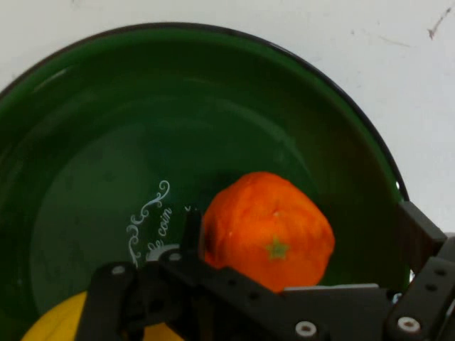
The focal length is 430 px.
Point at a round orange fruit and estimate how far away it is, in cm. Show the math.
Location: (266, 231)
Opposite edges: (209, 206), (329, 255)
Apparent span = √((329 − 209)² + (255 − 206)²) = 130 px
Real span ≈ 5.8 cm
Distance from the camera = focal length × real span / apparent span = 430 × 5.8 / 130 = 19.2 cm
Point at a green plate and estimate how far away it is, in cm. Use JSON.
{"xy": [136, 122], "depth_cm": 23.0}
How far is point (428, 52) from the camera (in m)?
0.250
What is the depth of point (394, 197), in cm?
20.5
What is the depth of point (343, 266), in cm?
22.7
